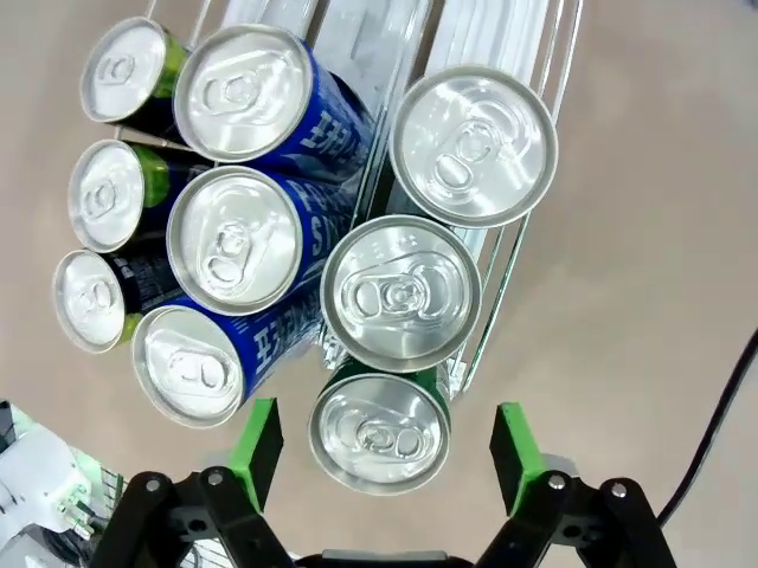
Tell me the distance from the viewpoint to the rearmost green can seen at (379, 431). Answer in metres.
Roughly 0.150 metres.
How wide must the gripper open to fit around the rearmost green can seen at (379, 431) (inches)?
Roughly 2.0 inches.
